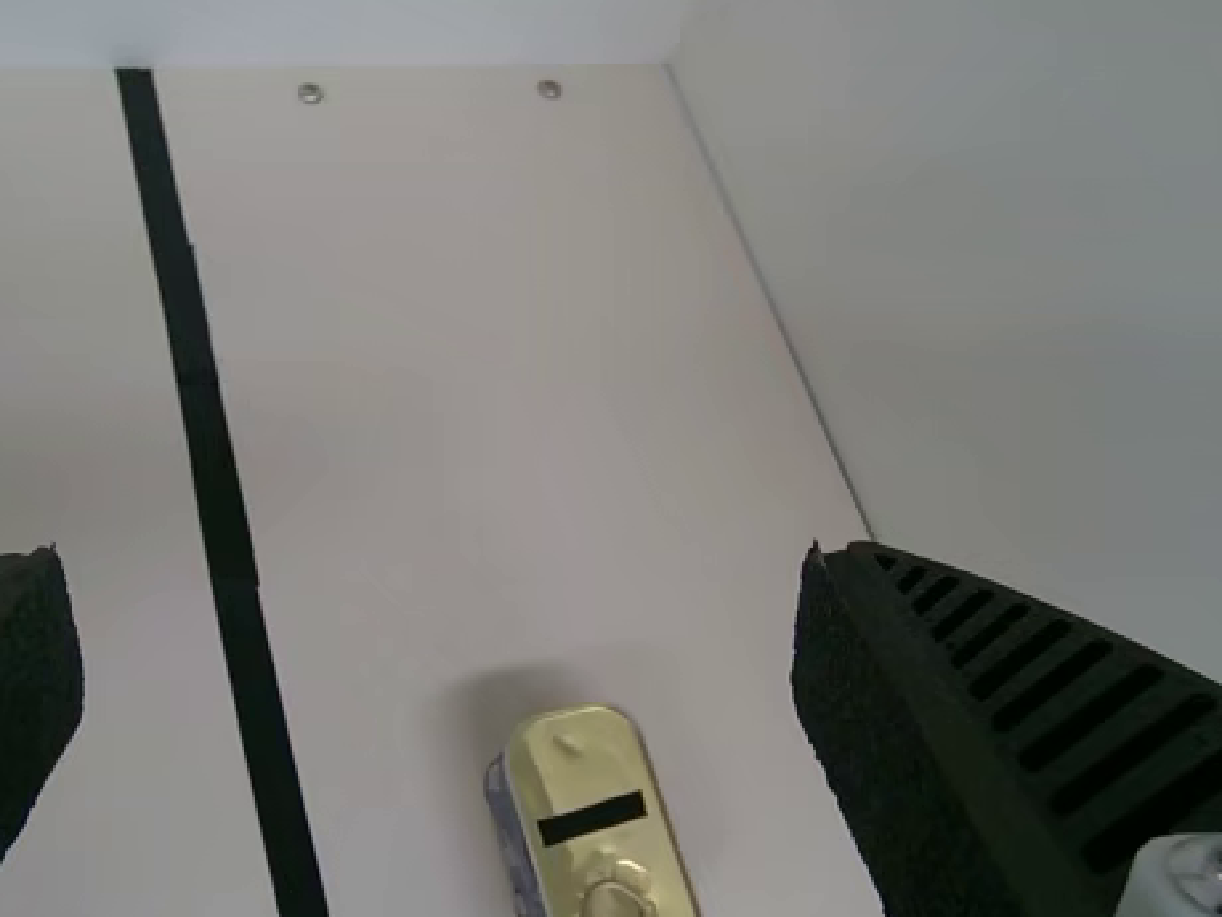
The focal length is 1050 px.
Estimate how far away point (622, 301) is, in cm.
55.6
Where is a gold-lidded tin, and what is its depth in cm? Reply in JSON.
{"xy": [599, 854], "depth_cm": 38.3}
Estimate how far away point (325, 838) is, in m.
0.40
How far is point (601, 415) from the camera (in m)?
0.52
